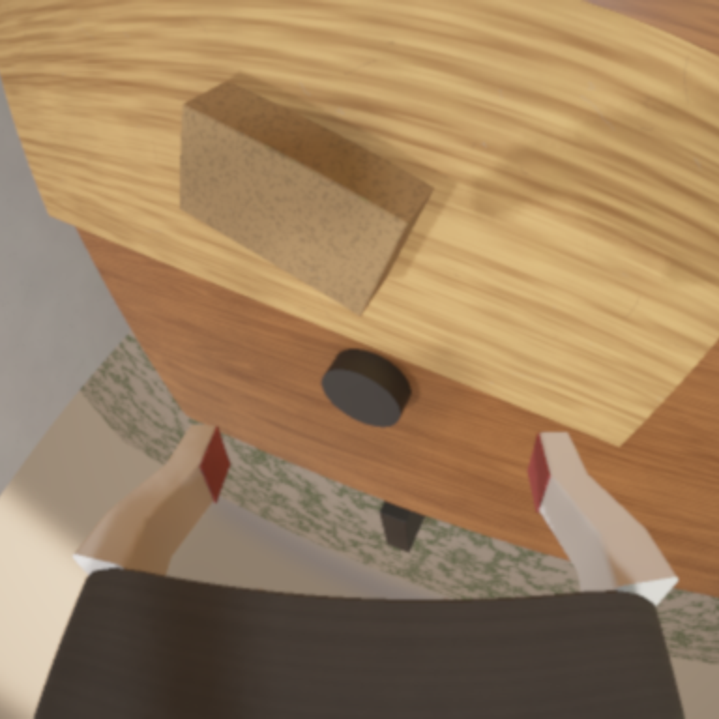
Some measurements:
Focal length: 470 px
Horizontally speaking, is the cap right of the tool tip?
A. No B. Yes
Answer: A
The distance from the gripper fingertips to the box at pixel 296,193 is what?
A. 57 centimetres B. 33 centimetres C. 20 centimetres D. 11 centimetres
Answer: D
How much more must the gripper move forward for its fingers to be level with the cap?
A. 14 centimetres B. 10 centimetres
Answer: A
What's the forward offset of the spot at pixel 440,156 from the fingertips along the tool axis?
A. 10 centimetres B. 6 centimetres C. 4 centimetres
Answer: A
Find: distance between gripper tips and the spot at pixel 585,351.
A. 47 centimetres B. 87 centimetres C. 26 centimetres D. 14 centimetres
Answer: D
How far left or right of the fingertips is the spot at pixel 440,156?
A. 2 centimetres left B. 2 centimetres right
Answer: B
Check whether the spot at pixel 547,543 sits less than 18 centimetres away from the jaw tips.
A. No B. Yes
Answer: A
